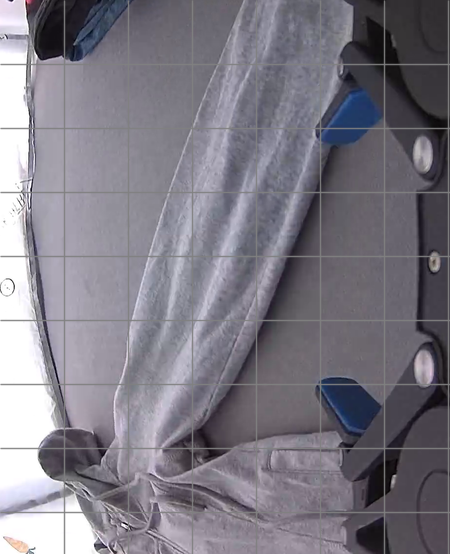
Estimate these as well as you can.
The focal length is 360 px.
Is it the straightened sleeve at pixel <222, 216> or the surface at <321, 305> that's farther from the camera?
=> straightened sleeve at pixel <222, 216>
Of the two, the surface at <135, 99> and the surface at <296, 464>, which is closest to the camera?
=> surface at <296, 464>
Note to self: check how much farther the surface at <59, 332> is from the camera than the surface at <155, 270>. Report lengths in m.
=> 0.198
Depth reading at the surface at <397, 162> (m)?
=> 0.162
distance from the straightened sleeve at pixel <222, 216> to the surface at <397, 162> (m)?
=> 0.120
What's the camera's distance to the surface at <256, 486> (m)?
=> 0.224
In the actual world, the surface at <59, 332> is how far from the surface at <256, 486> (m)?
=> 0.385
